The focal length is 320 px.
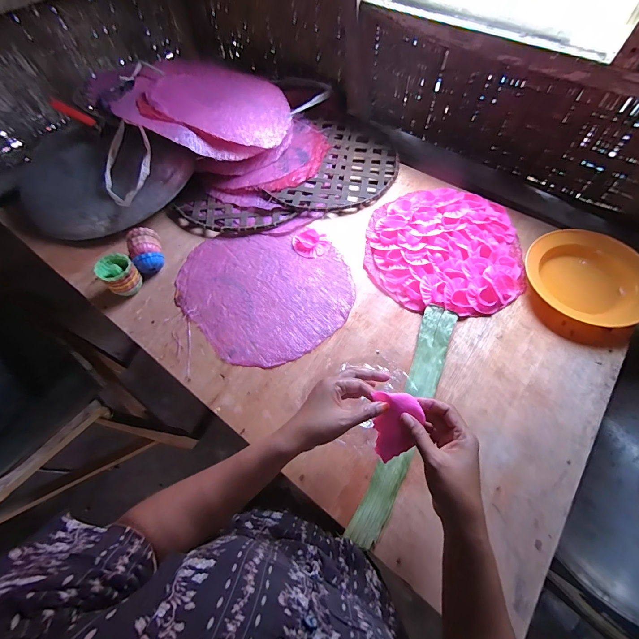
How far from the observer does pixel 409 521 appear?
45.5 cm

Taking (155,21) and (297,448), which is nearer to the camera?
(297,448)

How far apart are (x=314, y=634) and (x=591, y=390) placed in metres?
0.556

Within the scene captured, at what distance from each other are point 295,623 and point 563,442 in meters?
0.474

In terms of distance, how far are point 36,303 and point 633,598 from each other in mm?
1513

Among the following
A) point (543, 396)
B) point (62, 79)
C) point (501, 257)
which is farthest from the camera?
point (62, 79)

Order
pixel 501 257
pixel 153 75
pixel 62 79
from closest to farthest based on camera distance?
pixel 501 257 < pixel 153 75 < pixel 62 79

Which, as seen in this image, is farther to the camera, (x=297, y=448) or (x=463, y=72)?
(x=463, y=72)

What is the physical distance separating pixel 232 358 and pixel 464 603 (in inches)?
18.00

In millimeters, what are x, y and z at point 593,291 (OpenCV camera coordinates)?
(534, -55, 615)

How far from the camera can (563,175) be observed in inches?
29.83

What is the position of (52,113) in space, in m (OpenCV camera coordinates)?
(-0.883, -0.681, 1.042)

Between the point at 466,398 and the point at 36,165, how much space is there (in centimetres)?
115.9

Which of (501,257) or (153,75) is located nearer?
(501,257)

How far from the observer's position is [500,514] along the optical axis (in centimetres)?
45.6

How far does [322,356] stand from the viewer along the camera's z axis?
1.909 ft

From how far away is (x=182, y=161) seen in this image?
2.432 ft

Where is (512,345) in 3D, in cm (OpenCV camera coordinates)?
(35.9, 4.9, 58.6)

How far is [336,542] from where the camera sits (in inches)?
16.37

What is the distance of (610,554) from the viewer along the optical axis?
572 mm

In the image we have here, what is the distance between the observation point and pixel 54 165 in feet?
2.480

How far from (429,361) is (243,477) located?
0.372 meters

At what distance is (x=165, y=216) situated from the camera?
759 millimetres
